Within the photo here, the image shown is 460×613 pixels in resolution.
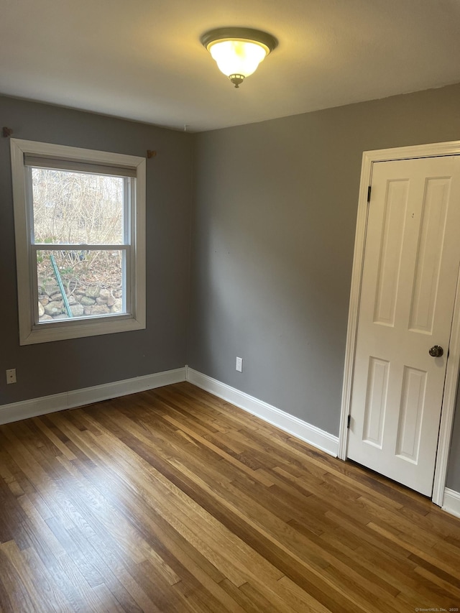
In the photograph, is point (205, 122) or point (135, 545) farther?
point (205, 122)

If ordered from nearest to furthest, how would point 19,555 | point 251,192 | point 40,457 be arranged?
point 19,555 → point 40,457 → point 251,192

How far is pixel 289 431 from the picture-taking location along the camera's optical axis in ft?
11.4

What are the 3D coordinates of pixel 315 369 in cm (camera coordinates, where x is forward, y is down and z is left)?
(324, 46, -63)

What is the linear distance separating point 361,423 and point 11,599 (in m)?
2.18

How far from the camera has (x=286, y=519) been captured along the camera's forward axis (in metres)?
2.44

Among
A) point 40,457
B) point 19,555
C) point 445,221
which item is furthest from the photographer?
point 40,457

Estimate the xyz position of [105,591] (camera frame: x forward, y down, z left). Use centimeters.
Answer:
(190, 124, 54)

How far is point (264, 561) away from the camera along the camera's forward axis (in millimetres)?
2115

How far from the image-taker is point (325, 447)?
10.5ft

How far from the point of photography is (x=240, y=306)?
3836mm

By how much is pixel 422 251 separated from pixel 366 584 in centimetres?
177

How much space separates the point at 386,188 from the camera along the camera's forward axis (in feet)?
8.86

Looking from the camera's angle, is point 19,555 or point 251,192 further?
point 251,192

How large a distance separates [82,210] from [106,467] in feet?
6.71

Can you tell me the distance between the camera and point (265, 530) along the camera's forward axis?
2336 mm

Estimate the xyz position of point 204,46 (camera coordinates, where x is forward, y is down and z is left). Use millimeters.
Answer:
(1997, -1191, 117)

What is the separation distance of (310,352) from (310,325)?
0.20 metres

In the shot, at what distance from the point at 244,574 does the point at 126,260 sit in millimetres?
2716

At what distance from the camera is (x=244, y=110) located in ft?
10.3

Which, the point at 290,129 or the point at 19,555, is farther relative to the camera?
the point at 290,129

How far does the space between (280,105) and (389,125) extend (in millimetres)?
754

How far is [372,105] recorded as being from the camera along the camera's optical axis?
8.93 feet
